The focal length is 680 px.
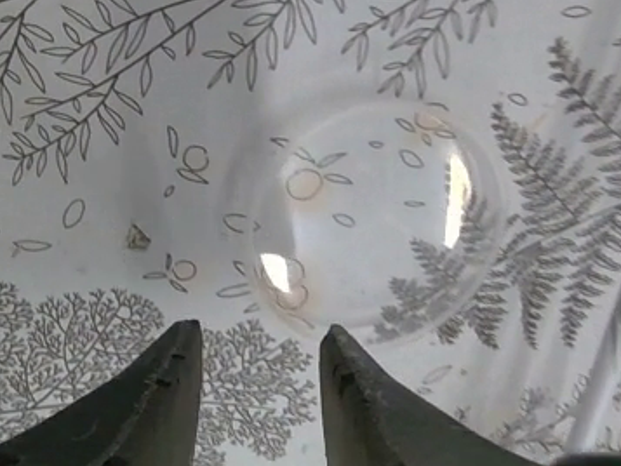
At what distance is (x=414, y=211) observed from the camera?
0.567 ft

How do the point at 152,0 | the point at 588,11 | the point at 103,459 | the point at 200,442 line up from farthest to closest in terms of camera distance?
the point at 200,442
the point at 588,11
the point at 152,0
the point at 103,459

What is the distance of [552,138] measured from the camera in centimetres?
17.4

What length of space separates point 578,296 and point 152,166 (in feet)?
0.416

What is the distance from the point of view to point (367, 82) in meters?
0.155

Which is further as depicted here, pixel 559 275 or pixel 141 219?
pixel 559 275

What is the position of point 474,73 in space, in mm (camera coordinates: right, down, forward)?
(38, -37, 161)

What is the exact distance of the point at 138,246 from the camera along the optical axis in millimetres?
158

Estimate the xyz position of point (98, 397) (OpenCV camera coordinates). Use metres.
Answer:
(-0.031, 0.024, 0.096)

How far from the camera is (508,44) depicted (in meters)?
0.160

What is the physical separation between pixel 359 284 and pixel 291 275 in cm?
1.9

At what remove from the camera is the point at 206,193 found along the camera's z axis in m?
0.156

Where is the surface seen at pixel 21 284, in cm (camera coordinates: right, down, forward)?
(-6.8, 1.2, 15.4)

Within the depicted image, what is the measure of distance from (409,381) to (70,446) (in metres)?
0.134

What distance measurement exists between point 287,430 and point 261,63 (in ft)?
0.342

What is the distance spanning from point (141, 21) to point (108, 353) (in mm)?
82

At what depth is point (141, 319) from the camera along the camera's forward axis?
0.545 feet

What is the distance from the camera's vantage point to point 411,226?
17.5 centimetres

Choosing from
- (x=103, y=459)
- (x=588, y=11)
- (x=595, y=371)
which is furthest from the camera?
(x=595, y=371)

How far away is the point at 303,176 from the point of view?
0.528 ft

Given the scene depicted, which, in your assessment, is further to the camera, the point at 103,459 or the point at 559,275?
the point at 559,275

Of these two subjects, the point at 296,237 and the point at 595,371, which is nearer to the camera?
the point at 296,237

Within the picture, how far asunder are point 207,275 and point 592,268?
0.109 meters
